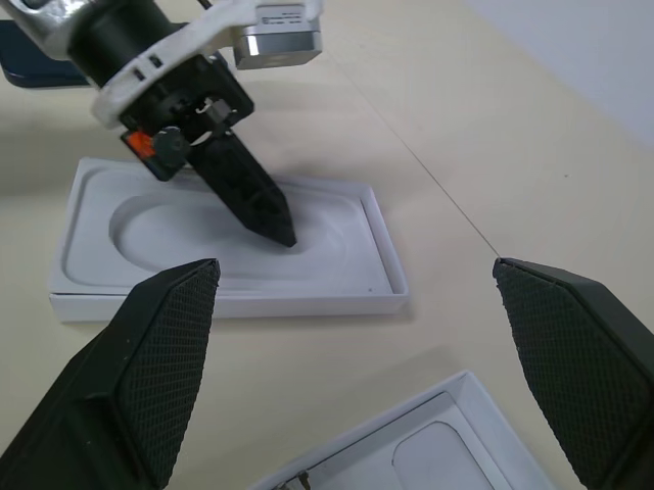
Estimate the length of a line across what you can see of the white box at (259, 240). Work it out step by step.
Physical size ≈ 18.4 cm
Opposite edges: (61, 240), (390, 240)
Size in pixels = 390 − 61 = 329 px
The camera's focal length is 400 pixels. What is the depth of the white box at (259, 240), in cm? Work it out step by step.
Distance = focal length × physical size / size in pixels = 400 × 18.4 / 329 = 22.4 cm
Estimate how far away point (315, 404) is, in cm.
19.0
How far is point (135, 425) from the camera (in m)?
0.060
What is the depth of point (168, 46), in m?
0.169
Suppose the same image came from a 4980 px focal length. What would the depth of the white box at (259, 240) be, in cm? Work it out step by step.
Distance = focal length × physical size / size in pixels = 4980 × 18.4 / 329 = 278.5 cm
